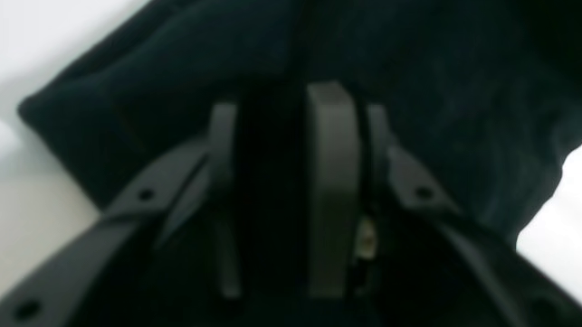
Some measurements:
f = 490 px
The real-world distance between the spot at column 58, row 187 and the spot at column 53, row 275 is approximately 48 millimeters.
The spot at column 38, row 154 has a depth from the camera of 109 millimeters.
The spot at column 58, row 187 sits 110 millimeters from the camera.
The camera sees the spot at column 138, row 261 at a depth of 75 millimeters.
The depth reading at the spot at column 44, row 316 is 60 millimeters.
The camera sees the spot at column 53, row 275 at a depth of 67 millimeters.
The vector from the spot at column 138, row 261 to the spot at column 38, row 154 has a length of 50 millimeters.
